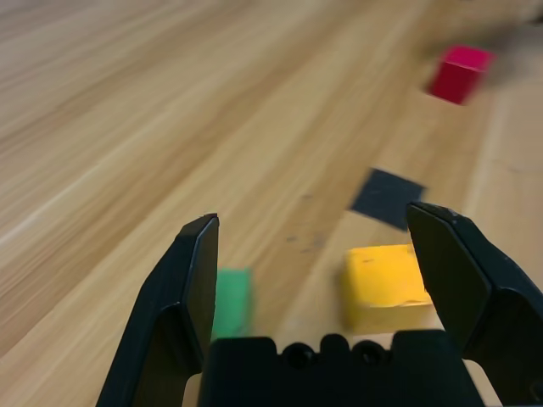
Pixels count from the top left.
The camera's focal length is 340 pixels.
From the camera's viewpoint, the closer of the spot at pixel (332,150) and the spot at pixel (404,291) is the spot at pixel (404,291).
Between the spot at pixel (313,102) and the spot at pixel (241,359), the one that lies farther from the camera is the spot at pixel (313,102).
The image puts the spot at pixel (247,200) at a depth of 27.9 cm.
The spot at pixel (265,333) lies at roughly 20.8 cm from the camera.
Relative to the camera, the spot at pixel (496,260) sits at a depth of 7.9 cm.
